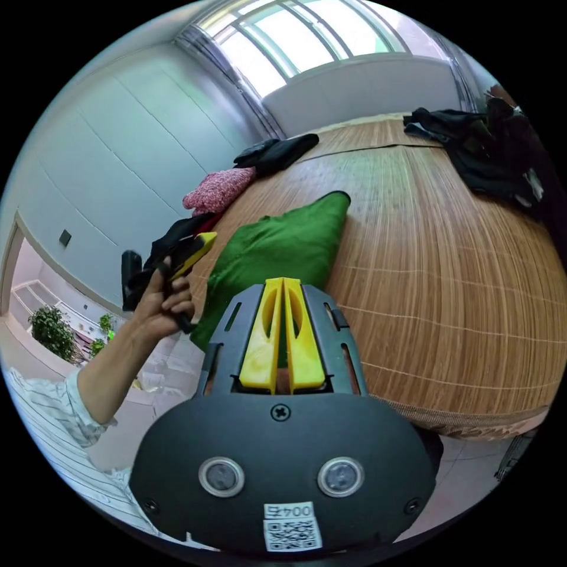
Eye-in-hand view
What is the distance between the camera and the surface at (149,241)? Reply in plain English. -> The depth of the surface at (149,241) is 1.247 metres.
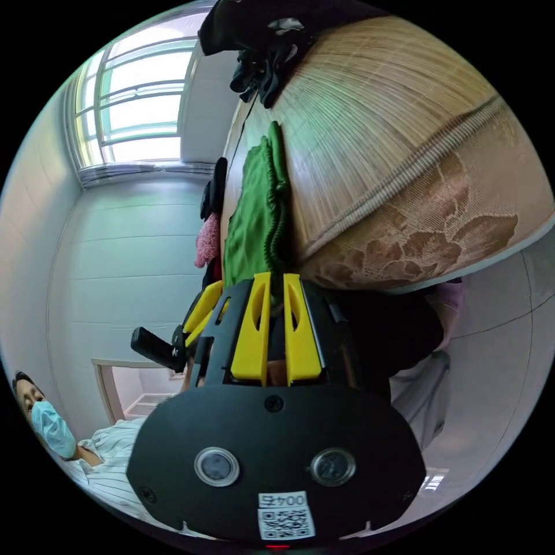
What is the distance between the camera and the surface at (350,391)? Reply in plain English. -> The depth of the surface at (350,391) is 0.047 metres.
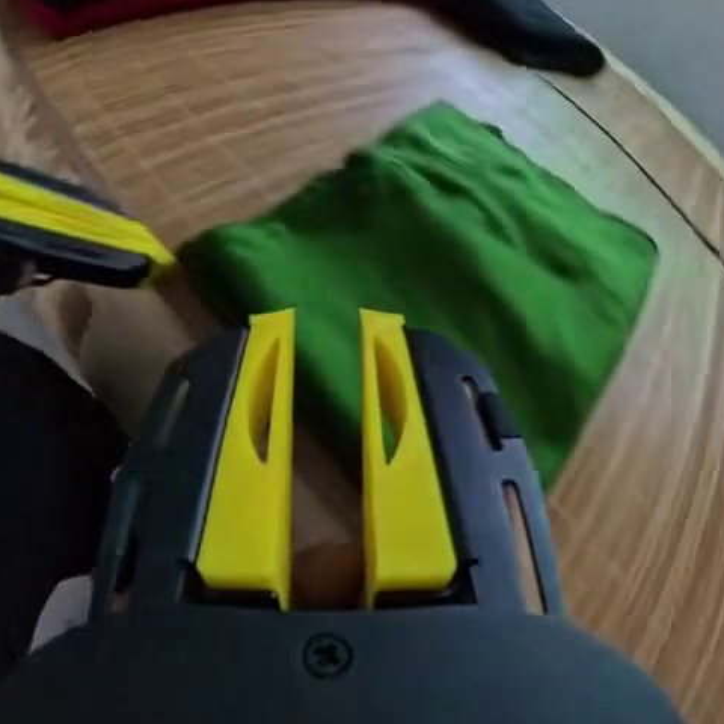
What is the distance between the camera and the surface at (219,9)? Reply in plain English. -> The depth of the surface at (219,9) is 0.483 metres.
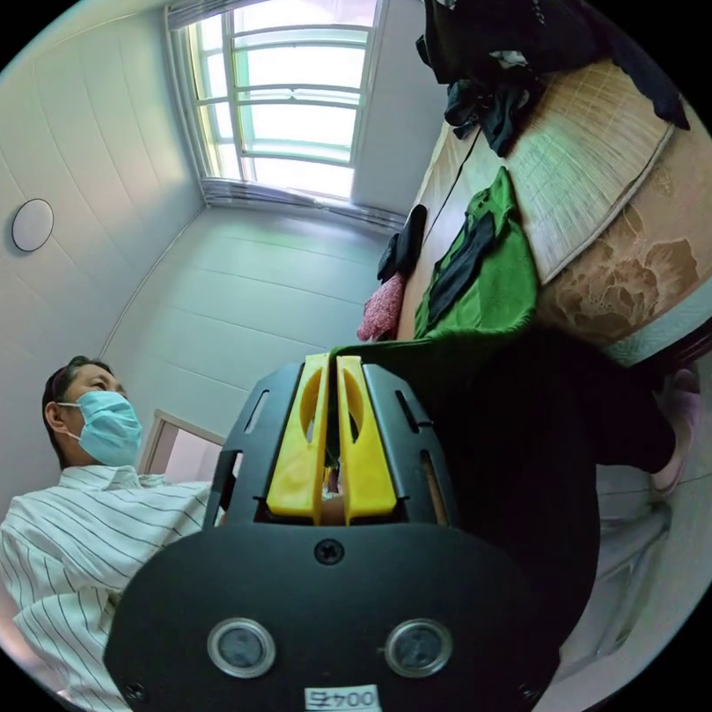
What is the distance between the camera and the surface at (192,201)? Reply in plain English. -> The depth of the surface at (192,201) is 2.775 metres.
